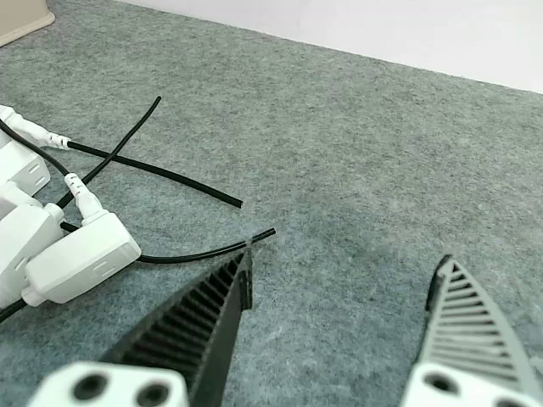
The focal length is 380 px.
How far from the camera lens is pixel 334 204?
0.855ft

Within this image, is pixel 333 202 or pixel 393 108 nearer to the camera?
pixel 333 202

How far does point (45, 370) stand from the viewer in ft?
0.575

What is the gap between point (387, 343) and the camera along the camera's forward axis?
0.648ft

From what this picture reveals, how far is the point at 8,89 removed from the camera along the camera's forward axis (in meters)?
0.320

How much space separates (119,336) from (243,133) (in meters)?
0.176

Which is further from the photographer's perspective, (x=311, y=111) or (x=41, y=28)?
(x=41, y=28)

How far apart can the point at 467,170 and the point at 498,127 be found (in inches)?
3.18

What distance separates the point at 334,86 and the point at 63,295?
0.288 meters

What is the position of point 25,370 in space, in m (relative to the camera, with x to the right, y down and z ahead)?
(-0.112, 0.076, 0.174)

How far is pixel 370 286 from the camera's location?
22.0 centimetres

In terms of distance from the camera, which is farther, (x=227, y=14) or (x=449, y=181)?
(x=227, y=14)

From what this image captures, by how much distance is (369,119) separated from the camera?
335 mm

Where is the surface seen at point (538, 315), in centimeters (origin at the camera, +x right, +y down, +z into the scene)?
(15.1, 6.3, 21.7)

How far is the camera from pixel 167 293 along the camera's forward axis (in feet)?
0.674

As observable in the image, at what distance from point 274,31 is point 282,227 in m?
0.285

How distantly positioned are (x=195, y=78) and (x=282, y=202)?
17.0 centimetres

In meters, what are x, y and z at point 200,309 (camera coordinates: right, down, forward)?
(-0.019, 0.028, 0.101)

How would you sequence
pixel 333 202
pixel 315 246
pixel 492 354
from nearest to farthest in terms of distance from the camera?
pixel 492 354
pixel 315 246
pixel 333 202

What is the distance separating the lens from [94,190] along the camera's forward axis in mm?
250

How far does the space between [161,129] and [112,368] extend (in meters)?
0.249

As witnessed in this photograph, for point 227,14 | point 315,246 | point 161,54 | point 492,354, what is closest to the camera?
point 492,354

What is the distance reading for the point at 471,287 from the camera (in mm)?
110
